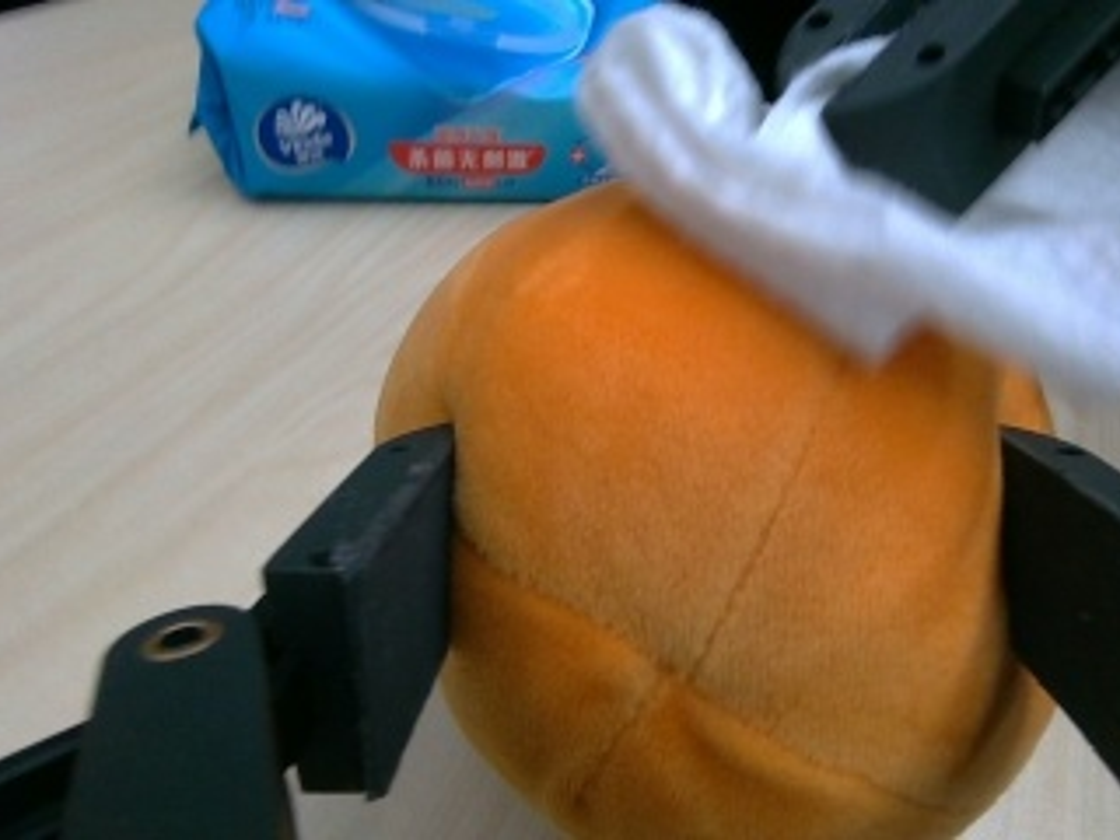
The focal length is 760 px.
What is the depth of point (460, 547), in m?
0.085
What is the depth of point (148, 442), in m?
0.215
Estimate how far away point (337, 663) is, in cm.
6.4
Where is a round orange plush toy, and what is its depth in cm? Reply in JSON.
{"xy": [733, 673], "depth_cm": 7.3}
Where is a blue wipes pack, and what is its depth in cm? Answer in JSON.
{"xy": [369, 96], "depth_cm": 27.9}
